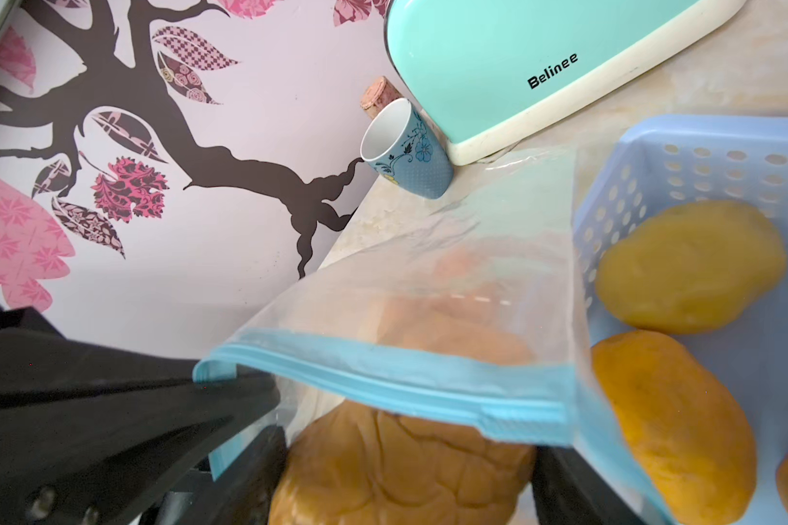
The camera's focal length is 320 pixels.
> How far are the tips of the gripper jaws from the basket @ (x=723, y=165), in centimeters?
21.8 cm
